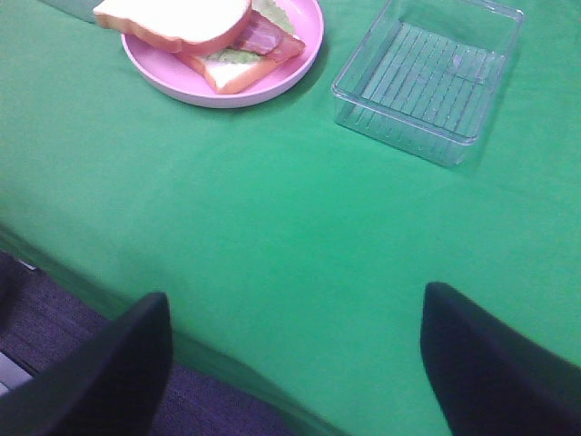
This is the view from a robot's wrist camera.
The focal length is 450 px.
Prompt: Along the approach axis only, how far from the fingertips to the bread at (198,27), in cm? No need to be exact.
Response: About 37 cm along the axis.

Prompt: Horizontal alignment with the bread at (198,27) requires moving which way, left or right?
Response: Confirmed: left.

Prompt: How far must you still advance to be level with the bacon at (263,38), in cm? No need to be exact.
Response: That'd be 39 cm.

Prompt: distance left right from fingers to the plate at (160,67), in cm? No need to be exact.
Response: Maybe 13 cm left.

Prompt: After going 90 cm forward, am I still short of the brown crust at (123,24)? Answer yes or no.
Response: No

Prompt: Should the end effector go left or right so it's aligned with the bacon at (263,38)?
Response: I'd say left.

